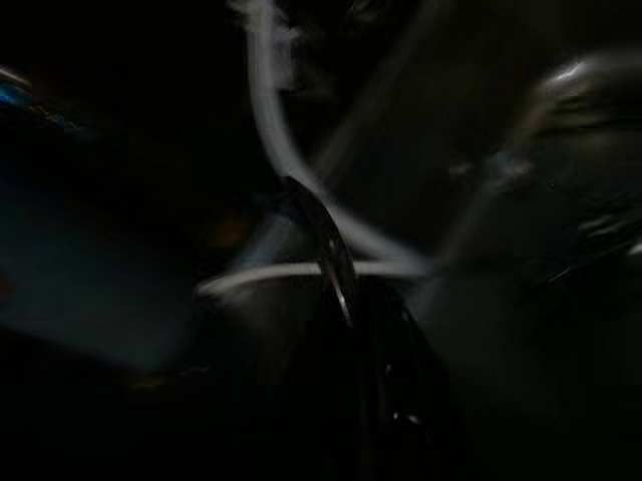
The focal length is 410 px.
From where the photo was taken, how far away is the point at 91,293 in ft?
1.06

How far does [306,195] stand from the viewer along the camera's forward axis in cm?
11.0

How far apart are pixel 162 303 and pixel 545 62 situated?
500 millimetres

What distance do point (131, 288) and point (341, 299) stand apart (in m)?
0.31

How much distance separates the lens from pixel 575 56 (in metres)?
0.47

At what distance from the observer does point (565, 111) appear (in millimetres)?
483

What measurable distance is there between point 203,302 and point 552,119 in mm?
447

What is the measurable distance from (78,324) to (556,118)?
0.54 meters

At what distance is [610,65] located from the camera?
0.46m

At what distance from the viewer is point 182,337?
37.1cm

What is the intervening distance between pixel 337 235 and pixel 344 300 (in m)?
0.02

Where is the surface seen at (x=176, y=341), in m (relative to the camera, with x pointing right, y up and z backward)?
(-0.133, -0.093, -0.367)

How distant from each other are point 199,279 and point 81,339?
113 mm

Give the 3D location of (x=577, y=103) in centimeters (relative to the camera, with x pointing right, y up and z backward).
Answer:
(29.5, 15.6, -47.8)

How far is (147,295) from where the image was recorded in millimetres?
354

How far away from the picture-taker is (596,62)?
46.6 cm

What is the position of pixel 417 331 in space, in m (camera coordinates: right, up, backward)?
(0.019, -0.019, -0.084)

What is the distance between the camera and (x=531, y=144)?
0.49 metres
